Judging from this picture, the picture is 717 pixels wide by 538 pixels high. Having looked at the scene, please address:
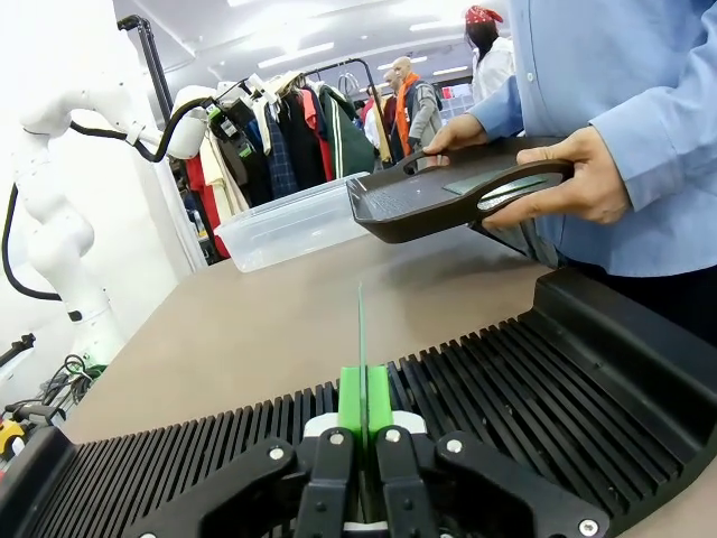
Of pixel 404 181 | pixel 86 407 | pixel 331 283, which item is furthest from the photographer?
pixel 404 181

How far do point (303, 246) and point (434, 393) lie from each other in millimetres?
561

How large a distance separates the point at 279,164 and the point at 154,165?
75.2cm

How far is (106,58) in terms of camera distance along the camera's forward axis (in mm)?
1514

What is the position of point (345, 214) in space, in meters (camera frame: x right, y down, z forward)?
(-0.025, -0.117, 0.741)

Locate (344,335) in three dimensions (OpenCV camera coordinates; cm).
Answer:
(-1.4, 5.7, 39.7)

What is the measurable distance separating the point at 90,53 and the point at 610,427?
7.588 feet

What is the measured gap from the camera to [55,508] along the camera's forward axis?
198 mm

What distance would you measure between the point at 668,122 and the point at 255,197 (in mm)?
1942

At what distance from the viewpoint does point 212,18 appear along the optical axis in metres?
2.93

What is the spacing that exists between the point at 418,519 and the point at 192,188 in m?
2.17

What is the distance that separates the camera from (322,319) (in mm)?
450

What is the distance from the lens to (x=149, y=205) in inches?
71.55

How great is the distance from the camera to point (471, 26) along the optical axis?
6.690 feet

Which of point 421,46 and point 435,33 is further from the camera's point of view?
point 421,46

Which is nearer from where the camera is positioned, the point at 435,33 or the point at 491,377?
the point at 491,377

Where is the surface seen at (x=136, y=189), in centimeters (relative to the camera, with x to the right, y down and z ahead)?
(-110.4, -43.5, 175.7)

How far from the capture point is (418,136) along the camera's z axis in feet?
10.31

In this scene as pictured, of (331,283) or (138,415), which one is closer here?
(138,415)

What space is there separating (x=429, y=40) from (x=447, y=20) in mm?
1037

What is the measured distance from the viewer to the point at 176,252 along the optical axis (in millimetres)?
1987

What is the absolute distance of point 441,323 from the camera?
0.36 metres

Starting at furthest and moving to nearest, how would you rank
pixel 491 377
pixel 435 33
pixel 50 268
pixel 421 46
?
1. pixel 421 46
2. pixel 435 33
3. pixel 50 268
4. pixel 491 377
